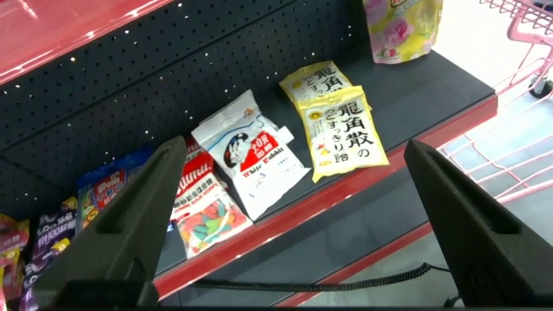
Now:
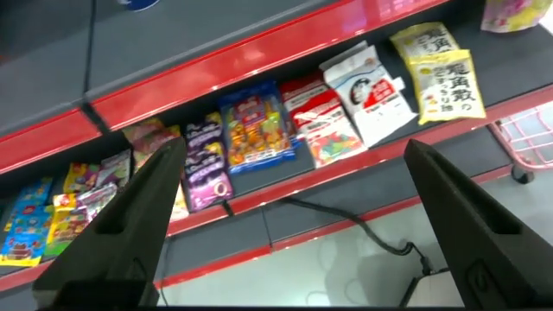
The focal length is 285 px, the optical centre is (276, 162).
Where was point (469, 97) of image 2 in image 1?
[366, 140]
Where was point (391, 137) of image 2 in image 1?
[281, 204]
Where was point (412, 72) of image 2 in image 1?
[303, 119]
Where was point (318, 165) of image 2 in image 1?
[190, 254]
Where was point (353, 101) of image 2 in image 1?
[228, 163]
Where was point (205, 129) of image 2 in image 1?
[60, 220]
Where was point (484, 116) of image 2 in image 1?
[386, 162]
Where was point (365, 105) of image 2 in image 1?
[243, 167]
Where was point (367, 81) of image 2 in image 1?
[245, 136]
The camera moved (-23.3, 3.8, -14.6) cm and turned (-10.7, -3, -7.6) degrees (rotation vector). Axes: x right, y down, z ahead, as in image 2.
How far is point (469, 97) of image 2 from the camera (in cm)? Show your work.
In image 1: (366, 140)
Lens distortion: small
With the camera's turn undone = (366, 140) rotated by (10.7, 3, 7.6) degrees = (391, 98)
Parallax in x = 391 - 469 = -78 px
Pixels from centre = 391 - 276 = 115 px
Depth = (focal length * move right - pixels from centre * move ahead) / parallax = (285 * (-23.3) - 115 * (-14.6)) / (-78) = (-6640.5 - (-1679)) / (-78) = -4961.5 / (-78) = 63.6 cm
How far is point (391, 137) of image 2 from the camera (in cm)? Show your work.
In image 1: (281, 204)
Lens distortion: small
With the camera's turn undone = (281, 204) rotated by (10.7, 3, 7.6) degrees = (294, 152)
Parallax in x = 294 - 391 = -97 px
Pixels from centre = 294 - 276 = 18 px
Depth = (focal length * move right - pixels from centre * move ahead) / parallax = (285 * (-23.3) - 18 * (-14.6)) / (-97) = (-6640.5 - (-262.8)) / (-97) = -6377.7 / (-97) = 65.7 cm
